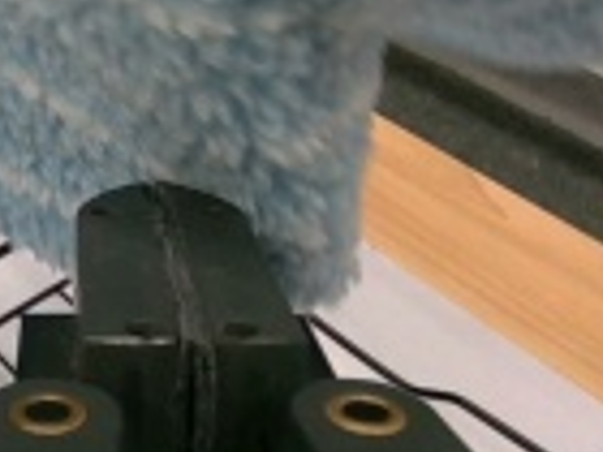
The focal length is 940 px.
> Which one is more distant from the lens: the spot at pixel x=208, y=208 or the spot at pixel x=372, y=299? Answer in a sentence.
The spot at pixel x=372, y=299 sits farther back.
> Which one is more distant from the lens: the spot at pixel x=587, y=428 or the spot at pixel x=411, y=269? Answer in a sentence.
The spot at pixel x=411, y=269 sits farther back.
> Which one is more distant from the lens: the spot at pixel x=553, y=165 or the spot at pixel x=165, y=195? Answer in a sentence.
The spot at pixel x=553, y=165 sits farther back.
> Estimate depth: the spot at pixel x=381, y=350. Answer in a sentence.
Its depth is about 38.3 cm.
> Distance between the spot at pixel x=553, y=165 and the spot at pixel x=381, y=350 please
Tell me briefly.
Straight line: 114.9 cm.
